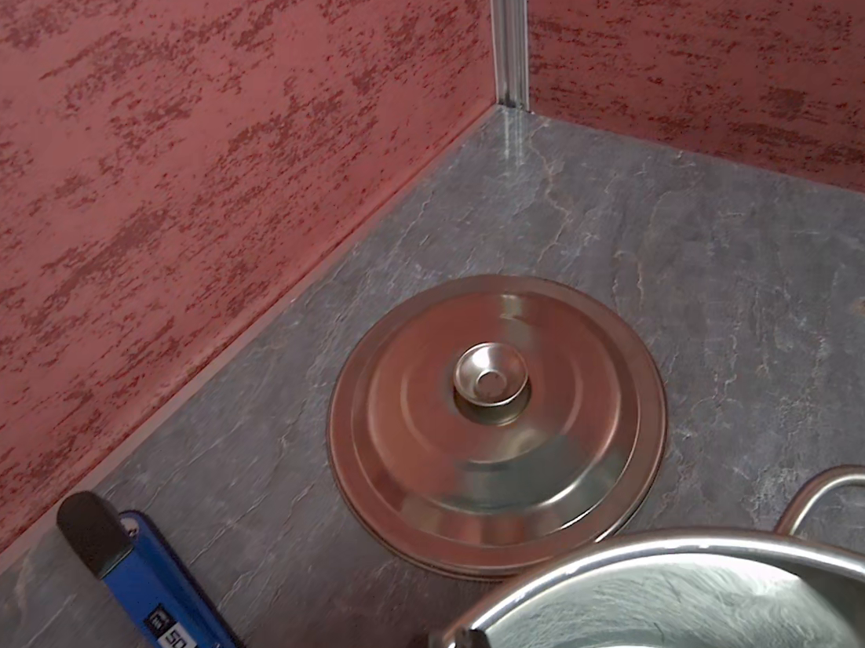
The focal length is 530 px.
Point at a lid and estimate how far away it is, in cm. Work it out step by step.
Pixel: (498, 424)
Opposite edges: (339, 483), (652, 359)
Span in pixels = √((652 - 339)² + (483 - 359)²) = 337 px
Real span ≈ 26.2 cm
Depth = focal length × real span / span in pixels = 530 × 26.2 / 337 = 41.2 cm
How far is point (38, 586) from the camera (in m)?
0.383
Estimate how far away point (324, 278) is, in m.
0.544
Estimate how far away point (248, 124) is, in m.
0.460
